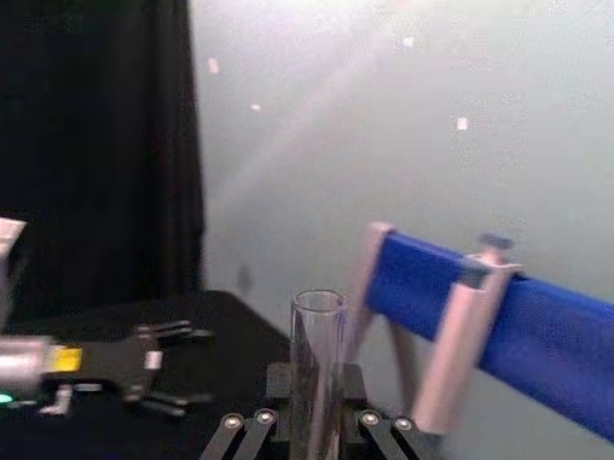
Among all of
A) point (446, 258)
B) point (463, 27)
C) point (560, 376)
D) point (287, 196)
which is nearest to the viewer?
point (560, 376)

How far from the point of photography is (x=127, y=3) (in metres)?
0.917

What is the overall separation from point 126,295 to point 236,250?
0.965ft

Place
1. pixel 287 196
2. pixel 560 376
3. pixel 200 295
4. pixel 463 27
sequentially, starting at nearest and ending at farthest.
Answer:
pixel 560 376 < pixel 463 27 < pixel 287 196 < pixel 200 295

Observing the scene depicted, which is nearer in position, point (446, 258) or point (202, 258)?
point (446, 258)

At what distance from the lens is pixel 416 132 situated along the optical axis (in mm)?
520

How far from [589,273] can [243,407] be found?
1.383ft

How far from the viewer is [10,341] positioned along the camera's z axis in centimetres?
41.7

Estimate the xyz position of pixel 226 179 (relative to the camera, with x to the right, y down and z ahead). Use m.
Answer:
(-0.161, -0.102, 0.947)

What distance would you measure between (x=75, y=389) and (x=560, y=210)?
0.447 metres

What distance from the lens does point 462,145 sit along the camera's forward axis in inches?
18.58

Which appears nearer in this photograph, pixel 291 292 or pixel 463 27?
pixel 463 27

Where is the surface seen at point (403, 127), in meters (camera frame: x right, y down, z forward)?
(0.107, -0.115, 0.535)

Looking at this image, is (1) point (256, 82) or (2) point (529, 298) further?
(1) point (256, 82)

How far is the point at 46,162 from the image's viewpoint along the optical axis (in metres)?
0.889

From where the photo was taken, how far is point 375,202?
0.588 meters

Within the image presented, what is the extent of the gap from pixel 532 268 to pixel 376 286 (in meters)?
0.140

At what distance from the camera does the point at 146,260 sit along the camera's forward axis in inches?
41.34

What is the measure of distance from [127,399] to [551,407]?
12.93 inches

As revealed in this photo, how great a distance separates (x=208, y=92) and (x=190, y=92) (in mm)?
67

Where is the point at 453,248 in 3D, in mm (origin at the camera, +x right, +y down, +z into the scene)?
(151, 19, 495)

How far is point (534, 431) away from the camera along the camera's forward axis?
43.2cm

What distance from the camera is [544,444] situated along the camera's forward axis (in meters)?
0.425
